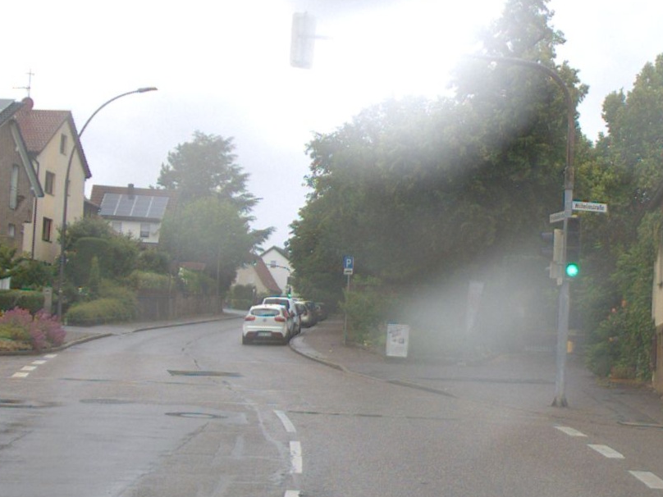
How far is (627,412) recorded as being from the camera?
23.4 m

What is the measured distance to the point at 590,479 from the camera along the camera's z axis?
13.1 meters

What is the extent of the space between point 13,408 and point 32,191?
56952 mm

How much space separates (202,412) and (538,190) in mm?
28091

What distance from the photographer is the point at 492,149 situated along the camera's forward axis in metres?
42.8

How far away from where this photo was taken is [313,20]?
2469 centimetres

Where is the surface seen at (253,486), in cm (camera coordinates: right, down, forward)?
(-68, 201, 1176)

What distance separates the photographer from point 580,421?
834 inches

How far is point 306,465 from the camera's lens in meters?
13.2

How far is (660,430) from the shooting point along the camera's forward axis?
2037cm

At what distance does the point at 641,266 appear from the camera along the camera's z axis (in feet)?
108

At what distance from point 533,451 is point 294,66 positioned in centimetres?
1096

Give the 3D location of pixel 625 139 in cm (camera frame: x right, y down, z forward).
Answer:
(1343, -474, 5982)

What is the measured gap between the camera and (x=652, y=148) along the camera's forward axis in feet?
193

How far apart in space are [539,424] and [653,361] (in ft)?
39.5

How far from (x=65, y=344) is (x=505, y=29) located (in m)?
17.5

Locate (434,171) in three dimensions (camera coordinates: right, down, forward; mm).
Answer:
(3499, -2491, 45067)
